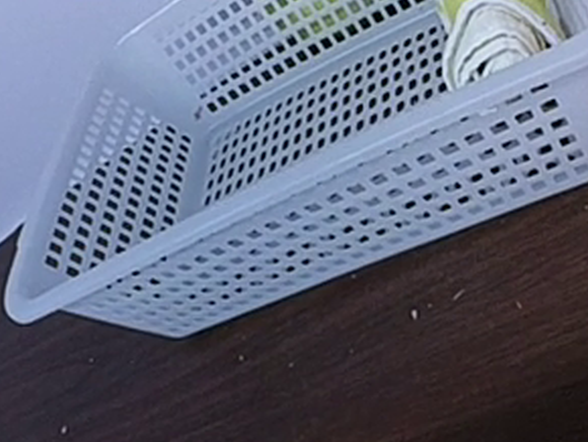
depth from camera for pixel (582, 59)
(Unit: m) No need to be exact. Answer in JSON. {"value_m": 0.20}
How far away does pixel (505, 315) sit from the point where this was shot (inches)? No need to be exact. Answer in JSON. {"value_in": 11}
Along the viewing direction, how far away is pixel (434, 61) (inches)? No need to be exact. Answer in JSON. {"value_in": 16}
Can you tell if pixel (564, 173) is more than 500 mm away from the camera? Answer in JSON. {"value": false}
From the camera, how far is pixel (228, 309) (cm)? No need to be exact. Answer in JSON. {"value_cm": 38}
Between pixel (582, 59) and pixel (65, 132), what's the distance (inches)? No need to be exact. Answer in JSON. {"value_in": 13}
